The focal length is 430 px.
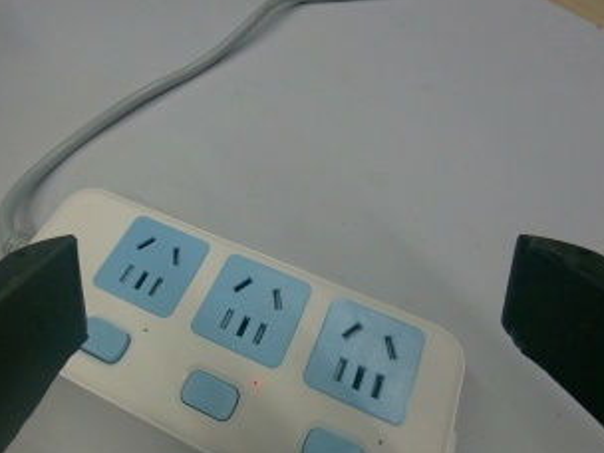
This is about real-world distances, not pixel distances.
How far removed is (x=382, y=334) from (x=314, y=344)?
0.02 m

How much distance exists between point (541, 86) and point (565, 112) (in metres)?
0.02

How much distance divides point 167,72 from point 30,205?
11.6 cm

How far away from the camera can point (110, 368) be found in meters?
0.14

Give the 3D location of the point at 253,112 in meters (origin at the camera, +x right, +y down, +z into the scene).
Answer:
(-0.029, -0.066, 0.246)

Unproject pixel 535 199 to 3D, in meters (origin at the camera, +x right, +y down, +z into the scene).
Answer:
(0.116, -0.013, 0.229)

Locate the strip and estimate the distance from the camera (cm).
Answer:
(251, 328), 14.9 cm

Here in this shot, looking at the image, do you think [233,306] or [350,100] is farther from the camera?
[350,100]

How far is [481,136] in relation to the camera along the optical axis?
0.25 m

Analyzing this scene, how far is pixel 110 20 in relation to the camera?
283 mm

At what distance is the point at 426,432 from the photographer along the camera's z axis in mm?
138

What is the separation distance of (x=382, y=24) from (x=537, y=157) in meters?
0.14

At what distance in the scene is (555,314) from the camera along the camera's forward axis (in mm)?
85

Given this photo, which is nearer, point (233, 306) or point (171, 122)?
point (233, 306)

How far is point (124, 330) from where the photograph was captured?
144 mm

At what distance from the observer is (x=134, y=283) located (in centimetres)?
15.3

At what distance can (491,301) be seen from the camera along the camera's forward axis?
0.645 feet

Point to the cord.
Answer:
[132, 98]

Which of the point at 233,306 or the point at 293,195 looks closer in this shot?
the point at 233,306
